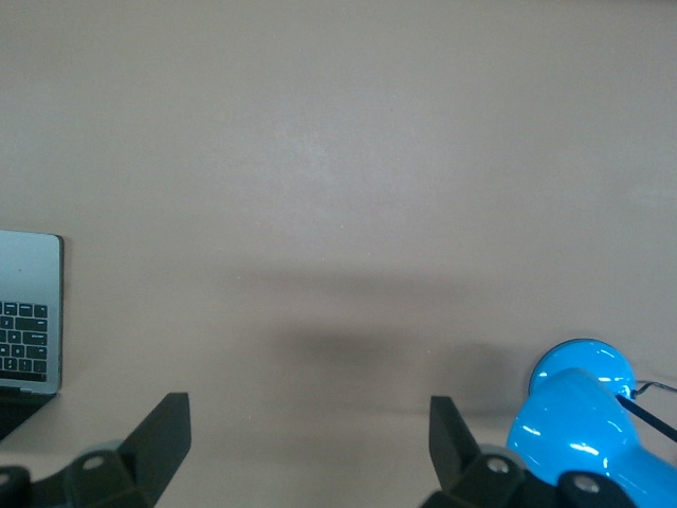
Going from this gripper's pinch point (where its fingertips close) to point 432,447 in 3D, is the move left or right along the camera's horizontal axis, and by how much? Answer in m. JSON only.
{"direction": "right", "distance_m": 0.043}

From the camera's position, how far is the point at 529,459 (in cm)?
32.8

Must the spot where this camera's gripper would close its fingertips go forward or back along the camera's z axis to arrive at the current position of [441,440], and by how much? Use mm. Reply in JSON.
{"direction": "back", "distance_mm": 33}

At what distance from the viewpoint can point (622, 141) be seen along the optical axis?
20.31 inches

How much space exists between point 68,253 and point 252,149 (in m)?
0.27

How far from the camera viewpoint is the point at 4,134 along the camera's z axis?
0.50m

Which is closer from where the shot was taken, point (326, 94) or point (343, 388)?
point (326, 94)

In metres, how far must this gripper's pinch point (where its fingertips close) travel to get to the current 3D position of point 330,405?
0.41

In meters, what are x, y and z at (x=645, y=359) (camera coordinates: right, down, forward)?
(0.413, 0.140, 0.549)

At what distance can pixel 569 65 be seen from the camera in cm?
50.4

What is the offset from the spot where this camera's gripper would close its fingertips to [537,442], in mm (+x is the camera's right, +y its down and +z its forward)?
(168, 90, 160)

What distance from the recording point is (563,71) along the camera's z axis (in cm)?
50.5

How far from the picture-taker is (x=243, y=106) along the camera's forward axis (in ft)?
1.65

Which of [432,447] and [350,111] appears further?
[350,111]

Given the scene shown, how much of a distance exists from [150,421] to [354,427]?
47.2cm

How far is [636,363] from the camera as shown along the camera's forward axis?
0.55 m

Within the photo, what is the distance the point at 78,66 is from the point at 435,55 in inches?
17.20

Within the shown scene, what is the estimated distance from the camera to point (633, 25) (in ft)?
1.64

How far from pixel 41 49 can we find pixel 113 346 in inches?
14.89

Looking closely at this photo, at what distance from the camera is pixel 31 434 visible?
1.796 feet

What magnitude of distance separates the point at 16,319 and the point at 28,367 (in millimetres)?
66

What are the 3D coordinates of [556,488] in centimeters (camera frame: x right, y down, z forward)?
(5.3, 5.8, 10.0)

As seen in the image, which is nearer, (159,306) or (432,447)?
(432,447)

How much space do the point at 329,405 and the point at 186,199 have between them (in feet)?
1.08

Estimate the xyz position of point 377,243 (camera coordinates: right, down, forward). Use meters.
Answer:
(0.046, -0.015, 0.526)
